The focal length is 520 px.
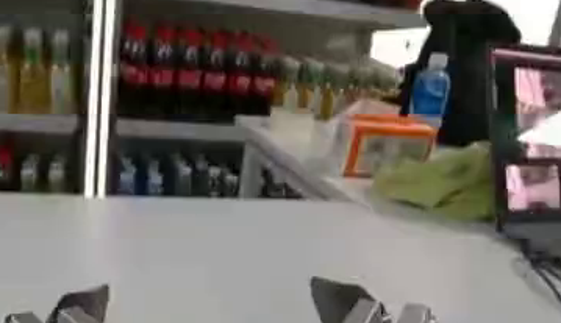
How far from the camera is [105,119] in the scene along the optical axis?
1189 millimetres

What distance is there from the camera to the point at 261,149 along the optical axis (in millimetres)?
1165

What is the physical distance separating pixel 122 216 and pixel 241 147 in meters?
1.137

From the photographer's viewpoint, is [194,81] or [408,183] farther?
[194,81]

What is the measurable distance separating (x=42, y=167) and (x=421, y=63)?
3.358ft

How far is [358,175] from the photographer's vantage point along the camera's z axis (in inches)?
34.65

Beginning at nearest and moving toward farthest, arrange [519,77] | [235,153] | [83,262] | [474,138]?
[83,262], [519,77], [474,138], [235,153]

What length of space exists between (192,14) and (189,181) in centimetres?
56.0

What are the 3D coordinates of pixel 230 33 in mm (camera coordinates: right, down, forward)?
(-150, -371, 1518)

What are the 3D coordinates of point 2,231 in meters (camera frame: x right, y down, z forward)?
(-0.263, 0.066, 0.454)

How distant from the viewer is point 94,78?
115.7 cm

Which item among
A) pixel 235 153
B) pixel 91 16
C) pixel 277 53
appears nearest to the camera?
pixel 91 16

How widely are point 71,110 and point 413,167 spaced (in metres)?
0.874

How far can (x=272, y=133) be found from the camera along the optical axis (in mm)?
1115

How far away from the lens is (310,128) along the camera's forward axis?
3.874ft

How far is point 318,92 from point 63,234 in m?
1.107

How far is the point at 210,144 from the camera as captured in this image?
1.630 m

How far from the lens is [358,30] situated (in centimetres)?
188.3

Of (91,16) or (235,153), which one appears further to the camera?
(235,153)

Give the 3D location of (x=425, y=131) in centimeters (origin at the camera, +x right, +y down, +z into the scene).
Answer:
(23.0, -4.7, 88.5)

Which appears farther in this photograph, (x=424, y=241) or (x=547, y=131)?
(x=547, y=131)

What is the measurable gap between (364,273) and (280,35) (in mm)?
1373

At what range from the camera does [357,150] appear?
0.862 metres
